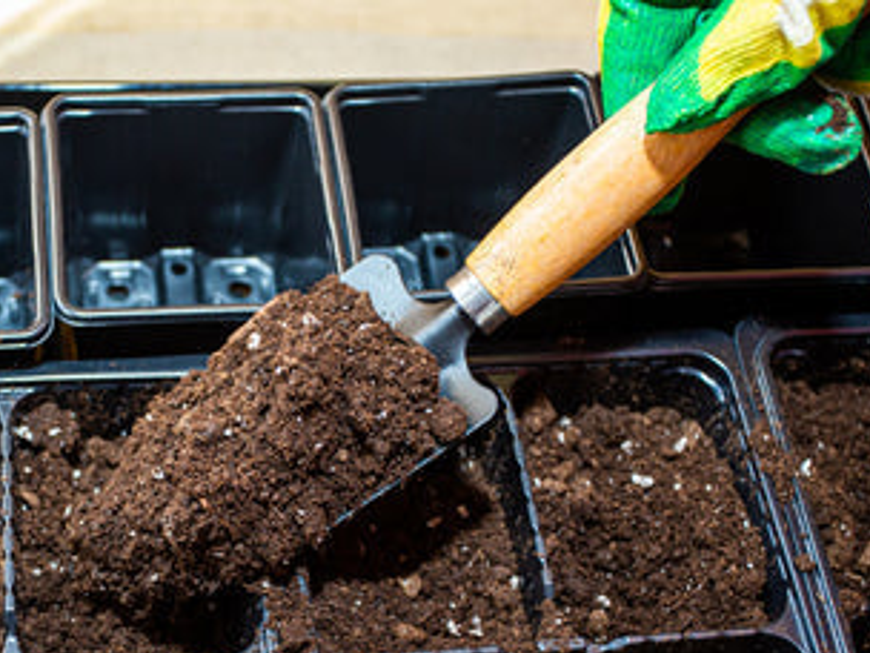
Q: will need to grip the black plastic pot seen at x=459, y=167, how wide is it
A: 2.9 inches.
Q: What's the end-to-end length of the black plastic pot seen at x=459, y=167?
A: 4.2 inches.
